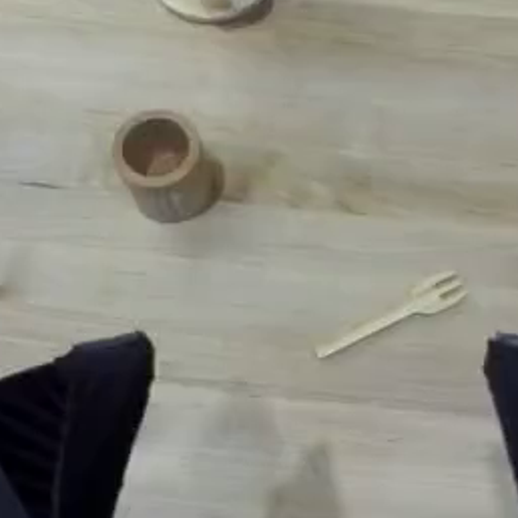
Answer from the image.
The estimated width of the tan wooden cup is 5.6 cm.
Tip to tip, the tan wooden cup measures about 7.9 cm.
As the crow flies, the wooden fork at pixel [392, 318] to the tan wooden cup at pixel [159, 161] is 19.4 cm.
